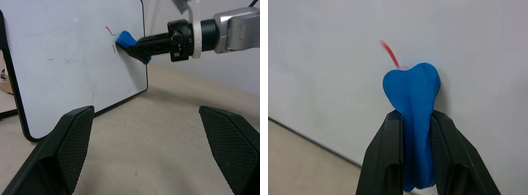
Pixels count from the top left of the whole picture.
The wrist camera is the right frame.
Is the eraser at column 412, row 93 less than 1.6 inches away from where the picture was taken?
no
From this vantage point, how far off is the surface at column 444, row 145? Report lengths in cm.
That's 6.6 centimeters.
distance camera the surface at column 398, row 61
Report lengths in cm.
11.1 centimeters from the camera.
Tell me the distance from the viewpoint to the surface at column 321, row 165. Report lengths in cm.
About 18.0 centimeters.
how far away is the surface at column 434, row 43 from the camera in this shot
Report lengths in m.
Depth: 0.096 meters.
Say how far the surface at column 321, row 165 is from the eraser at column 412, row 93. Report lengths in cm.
Estimated: 15.1 centimeters.
